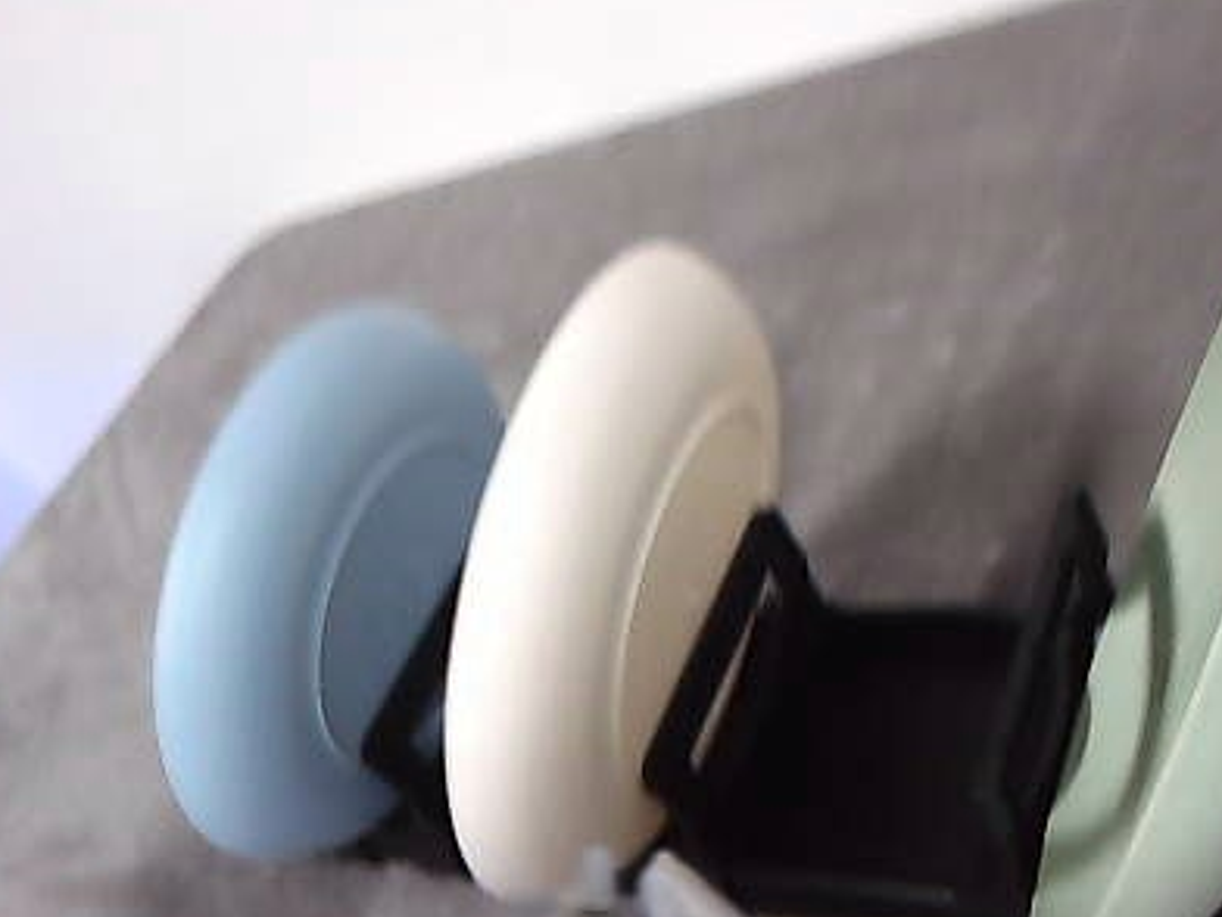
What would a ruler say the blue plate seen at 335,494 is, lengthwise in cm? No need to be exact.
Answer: The estimated length of the blue plate seen at 335,494 is 18 cm.
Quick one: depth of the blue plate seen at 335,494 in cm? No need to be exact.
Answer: From where the picture was taken, the blue plate seen at 335,494 is about 43 cm away.
